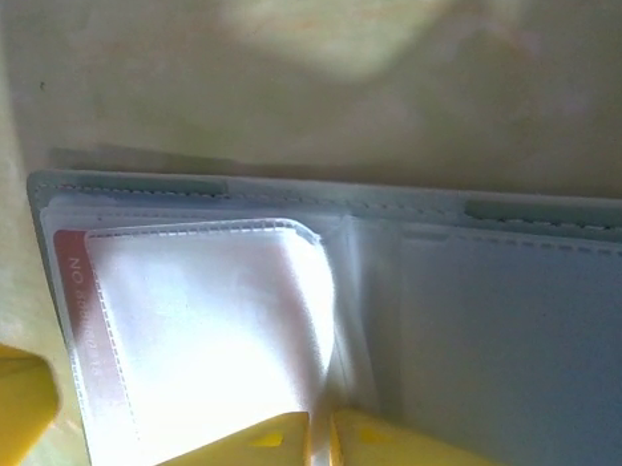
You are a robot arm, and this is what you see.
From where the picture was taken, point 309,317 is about 86 mm away.
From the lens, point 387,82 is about 76 mm away.
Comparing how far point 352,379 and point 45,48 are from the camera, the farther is point 45,48.
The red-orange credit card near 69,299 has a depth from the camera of 108 mm.
